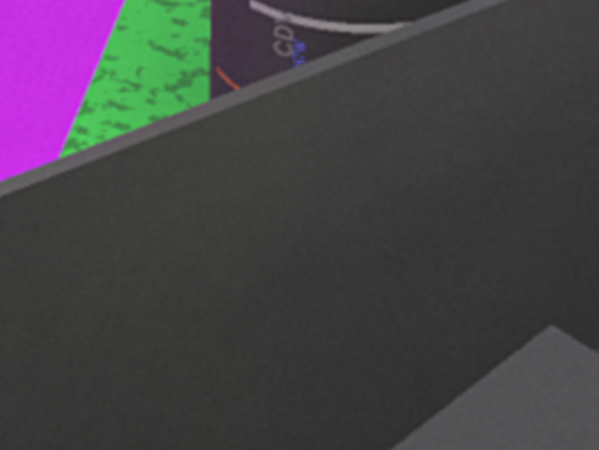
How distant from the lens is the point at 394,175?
0.581 m

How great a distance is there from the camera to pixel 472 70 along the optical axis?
0.583 metres

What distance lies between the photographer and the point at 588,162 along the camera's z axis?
0.629m

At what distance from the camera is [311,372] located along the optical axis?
59.3cm

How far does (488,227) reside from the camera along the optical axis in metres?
0.613

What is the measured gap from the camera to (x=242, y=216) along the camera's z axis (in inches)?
21.78
